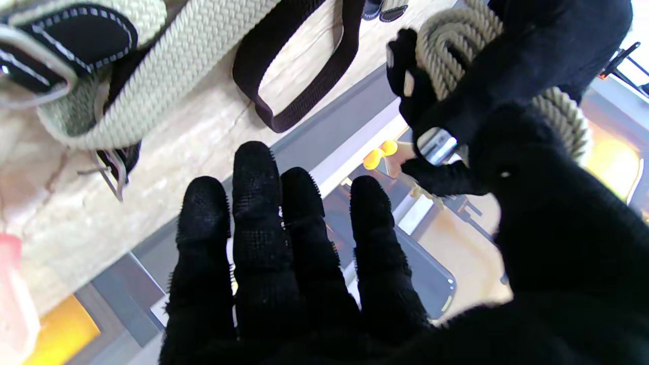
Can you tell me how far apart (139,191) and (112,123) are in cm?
17.4

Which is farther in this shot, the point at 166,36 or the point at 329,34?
the point at 329,34

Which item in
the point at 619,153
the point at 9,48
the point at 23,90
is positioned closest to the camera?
the point at 9,48

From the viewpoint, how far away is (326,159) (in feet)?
1.69

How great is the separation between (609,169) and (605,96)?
300 millimetres

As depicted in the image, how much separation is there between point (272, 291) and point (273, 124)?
0.32 m

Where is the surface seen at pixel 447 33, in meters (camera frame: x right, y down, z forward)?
(0.072, -0.088, 0.162)

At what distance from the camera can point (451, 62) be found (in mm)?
159

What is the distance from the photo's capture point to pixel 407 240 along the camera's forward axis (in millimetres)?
460

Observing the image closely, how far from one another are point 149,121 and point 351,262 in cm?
33.9

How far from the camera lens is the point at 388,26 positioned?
50.0 cm

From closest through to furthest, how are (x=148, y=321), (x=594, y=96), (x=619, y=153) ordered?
(x=148, y=321) < (x=619, y=153) < (x=594, y=96)

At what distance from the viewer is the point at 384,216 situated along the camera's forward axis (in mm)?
123

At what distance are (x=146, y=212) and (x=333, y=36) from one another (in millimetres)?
326

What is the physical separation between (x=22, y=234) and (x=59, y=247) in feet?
0.18

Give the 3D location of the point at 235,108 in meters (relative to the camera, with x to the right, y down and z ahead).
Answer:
(-0.100, -0.084, 0.312)

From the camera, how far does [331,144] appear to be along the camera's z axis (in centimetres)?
53.5

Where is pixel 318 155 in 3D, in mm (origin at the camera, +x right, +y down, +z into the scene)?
(-10, -51, 517)

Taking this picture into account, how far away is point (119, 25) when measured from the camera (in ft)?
0.40

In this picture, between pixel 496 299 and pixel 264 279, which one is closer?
pixel 264 279

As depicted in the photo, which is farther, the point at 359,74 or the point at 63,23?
the point at 359,74

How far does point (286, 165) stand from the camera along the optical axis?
0.49m

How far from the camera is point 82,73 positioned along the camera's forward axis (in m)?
0.13
